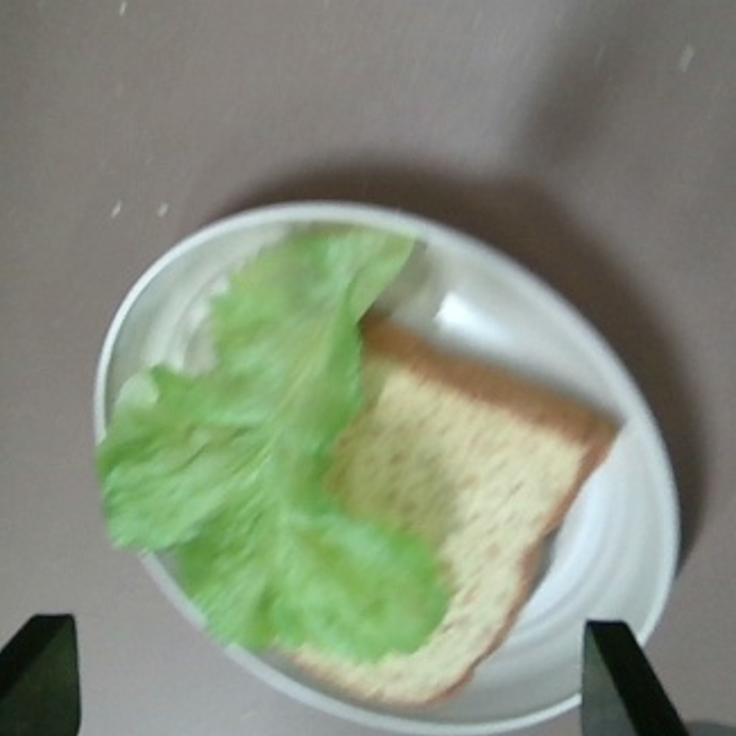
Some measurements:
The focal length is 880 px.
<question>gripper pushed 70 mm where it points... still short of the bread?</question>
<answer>Yes</answer>
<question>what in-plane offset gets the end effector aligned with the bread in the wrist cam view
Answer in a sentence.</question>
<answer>Move 31 mm right and 8 mm up.</answer>
